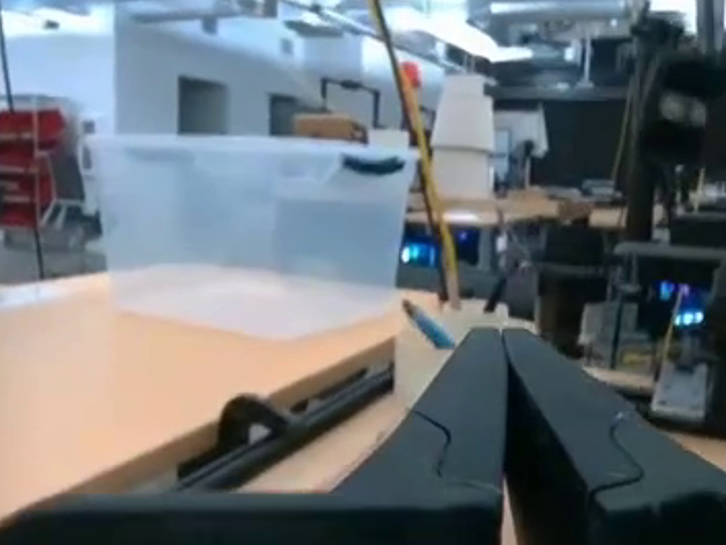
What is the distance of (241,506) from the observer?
0.120ft

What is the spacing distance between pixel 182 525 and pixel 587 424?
4.8 centimetres

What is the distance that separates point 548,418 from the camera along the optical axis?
0.07 meters

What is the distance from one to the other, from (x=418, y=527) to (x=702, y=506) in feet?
0.07

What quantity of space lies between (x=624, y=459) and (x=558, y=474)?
11mm

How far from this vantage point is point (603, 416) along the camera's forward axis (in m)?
0.07

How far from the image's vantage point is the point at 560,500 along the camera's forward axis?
7.2cm

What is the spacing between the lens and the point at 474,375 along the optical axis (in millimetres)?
85

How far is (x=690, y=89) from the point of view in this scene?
34.7 centimetres

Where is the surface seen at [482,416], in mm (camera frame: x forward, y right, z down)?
(73, 13, 16)

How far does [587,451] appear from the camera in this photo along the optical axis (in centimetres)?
6.5

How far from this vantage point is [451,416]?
73 mm

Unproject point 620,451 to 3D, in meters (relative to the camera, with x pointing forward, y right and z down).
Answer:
(0.064, 0.025, 0.018)

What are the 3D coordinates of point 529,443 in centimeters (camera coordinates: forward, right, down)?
(8.2, 2.1, 2.1)

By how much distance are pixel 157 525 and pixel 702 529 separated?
33 mm

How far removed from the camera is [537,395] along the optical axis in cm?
8.0
